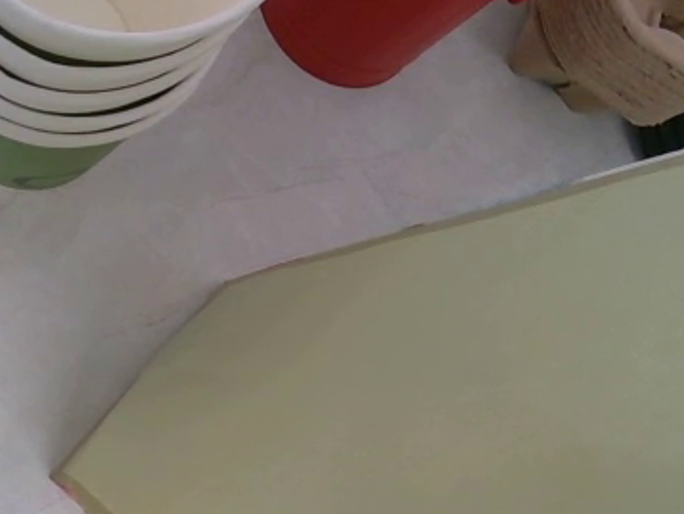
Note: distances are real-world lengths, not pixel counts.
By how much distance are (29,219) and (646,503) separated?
269mm

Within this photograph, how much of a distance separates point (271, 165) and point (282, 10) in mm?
70

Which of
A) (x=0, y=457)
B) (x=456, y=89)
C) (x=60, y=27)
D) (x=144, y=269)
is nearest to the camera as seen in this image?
(x=60, y=27)

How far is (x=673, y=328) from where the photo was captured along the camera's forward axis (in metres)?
0.099

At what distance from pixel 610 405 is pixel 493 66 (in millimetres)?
358

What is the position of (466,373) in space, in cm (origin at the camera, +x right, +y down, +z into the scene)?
(2.0, 1.9, 12.4)

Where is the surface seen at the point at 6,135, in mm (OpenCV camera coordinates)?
(-90, -33, 197)

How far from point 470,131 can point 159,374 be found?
0.222m

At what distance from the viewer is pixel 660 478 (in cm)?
7.9

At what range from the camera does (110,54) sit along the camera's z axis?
151 millimetres

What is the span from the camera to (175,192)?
325 millimetres

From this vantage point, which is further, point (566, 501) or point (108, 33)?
point (108, 33)

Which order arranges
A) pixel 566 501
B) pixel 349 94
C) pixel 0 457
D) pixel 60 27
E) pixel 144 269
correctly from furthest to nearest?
pixel 349 94 > pixel 144 269 > pixel 0 457 > pixel 60 27 > pixel 566 501

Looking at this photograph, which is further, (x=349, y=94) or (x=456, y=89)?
(x=456, y=89)

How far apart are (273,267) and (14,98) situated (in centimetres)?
15.3

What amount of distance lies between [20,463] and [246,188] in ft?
0.499

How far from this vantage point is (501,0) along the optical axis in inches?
17.25

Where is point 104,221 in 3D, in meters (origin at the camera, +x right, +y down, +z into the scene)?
(-0.099, -0.015, 0.307)

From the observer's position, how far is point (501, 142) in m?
0.421

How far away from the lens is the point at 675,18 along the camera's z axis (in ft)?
1.371

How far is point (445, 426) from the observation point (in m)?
0.114

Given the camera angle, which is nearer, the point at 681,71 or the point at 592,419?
the point at 592,419

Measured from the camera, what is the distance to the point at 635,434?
0.284 ft
